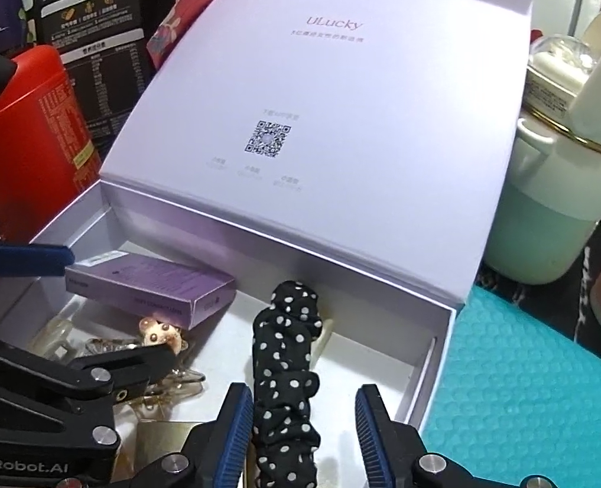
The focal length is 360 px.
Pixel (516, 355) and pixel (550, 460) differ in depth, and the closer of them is pixel (550, 460).
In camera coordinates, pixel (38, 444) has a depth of 6.2 centimeters.
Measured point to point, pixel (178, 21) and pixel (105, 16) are 6.3 centimeters apart.
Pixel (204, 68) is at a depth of 20.4 centimeters.
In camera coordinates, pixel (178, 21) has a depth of 21.5 centimeters.
